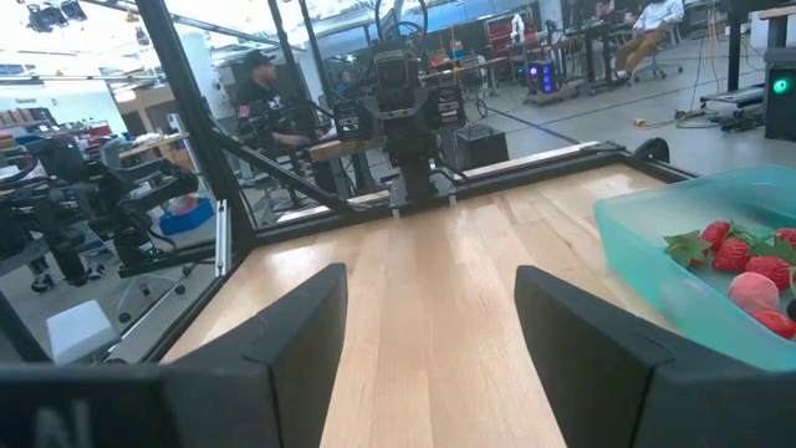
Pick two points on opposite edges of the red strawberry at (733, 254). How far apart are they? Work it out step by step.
Physical span ≈ 3.1 cm
Edges: (725, 270), (741, 239)
Span in pixels = √((741 − 725)² + (270 − 239)²) = 35 px
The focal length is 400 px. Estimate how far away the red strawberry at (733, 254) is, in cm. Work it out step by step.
Depth = focal length × physical span ÷ span in pixels = 400 × 3.1 ÷ 35 = 35.4 cm
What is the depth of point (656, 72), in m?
4.910
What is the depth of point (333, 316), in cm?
9.0
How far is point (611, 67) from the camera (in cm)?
479.5
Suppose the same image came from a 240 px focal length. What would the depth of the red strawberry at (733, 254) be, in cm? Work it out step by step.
Depth = focal length × physical span ÷ span in pixels = 240 × 3.1 ÷ 35 = 21.3 cm
